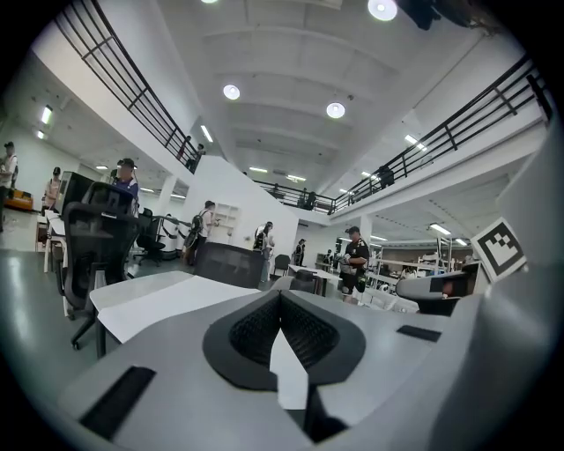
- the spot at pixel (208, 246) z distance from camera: 918 millimeters
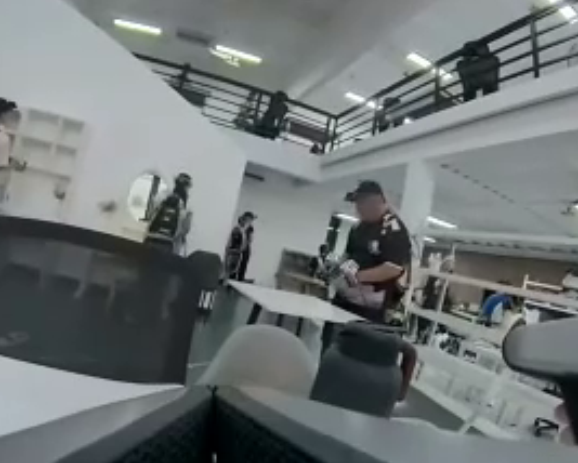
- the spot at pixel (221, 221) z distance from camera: 3673 millimeters
